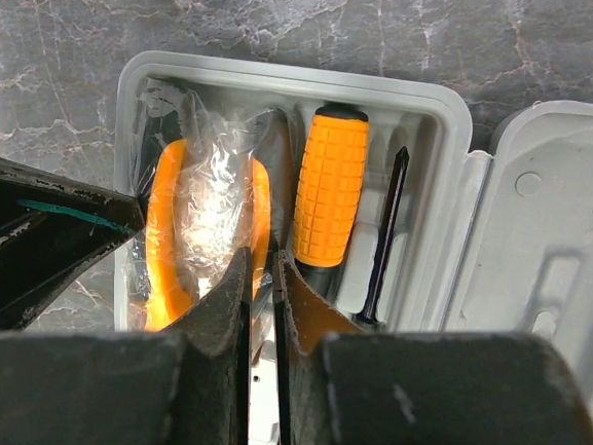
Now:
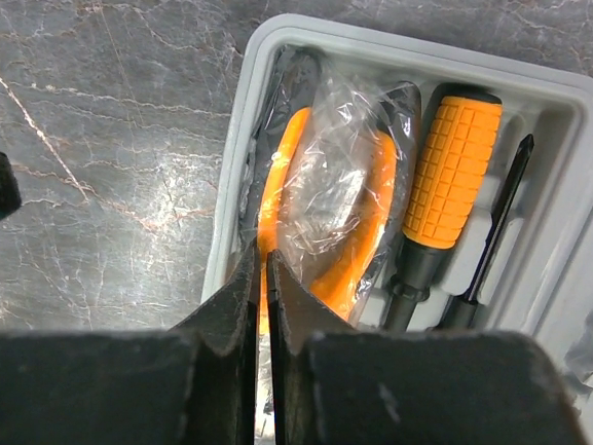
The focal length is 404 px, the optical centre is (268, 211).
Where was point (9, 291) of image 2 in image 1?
hidden
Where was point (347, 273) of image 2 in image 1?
hidden
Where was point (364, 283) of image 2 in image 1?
hidden
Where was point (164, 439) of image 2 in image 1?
on the gripper
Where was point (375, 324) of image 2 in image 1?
hidden
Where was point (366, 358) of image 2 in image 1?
on the gripper
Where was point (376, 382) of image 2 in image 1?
on the gripper
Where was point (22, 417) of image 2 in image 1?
on the gripper
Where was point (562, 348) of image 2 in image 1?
hidden
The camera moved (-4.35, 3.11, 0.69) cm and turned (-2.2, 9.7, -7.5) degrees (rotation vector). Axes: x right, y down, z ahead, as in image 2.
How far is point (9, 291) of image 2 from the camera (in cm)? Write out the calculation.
In image 1: hidden, so can't triangulate
Depth by eye ≈ 19.7 cm
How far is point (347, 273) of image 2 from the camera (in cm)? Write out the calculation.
In image 1: hidden, so can't triangulate
Depth by eye ≈ 15.2 cm
